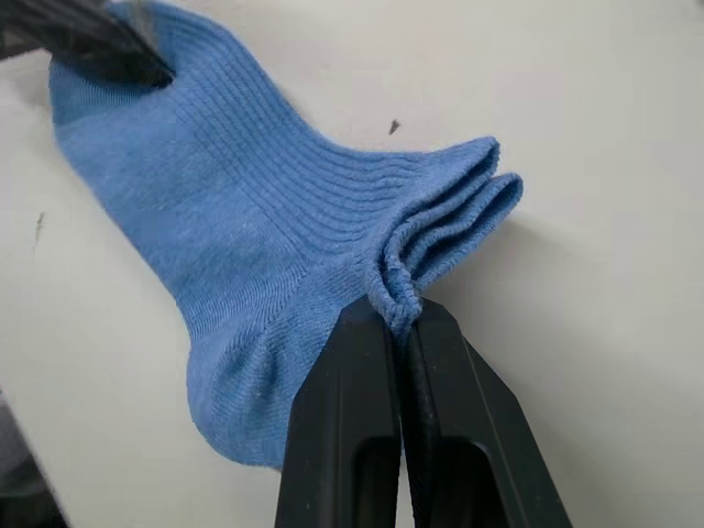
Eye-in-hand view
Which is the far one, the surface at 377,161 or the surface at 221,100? The surface at 221,100.
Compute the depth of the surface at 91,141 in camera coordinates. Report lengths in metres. ~0.173 metres.
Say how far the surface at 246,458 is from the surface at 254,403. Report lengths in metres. ~0.016 metres.
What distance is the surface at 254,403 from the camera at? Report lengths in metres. ~0.109 metres.
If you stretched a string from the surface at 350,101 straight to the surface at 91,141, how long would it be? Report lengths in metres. ~0.106 metres.
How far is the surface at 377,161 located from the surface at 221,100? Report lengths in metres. ~0.069 metres.
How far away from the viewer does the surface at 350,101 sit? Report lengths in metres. ~0.169 metres.
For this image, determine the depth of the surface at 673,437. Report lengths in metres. ~0.100 metres.
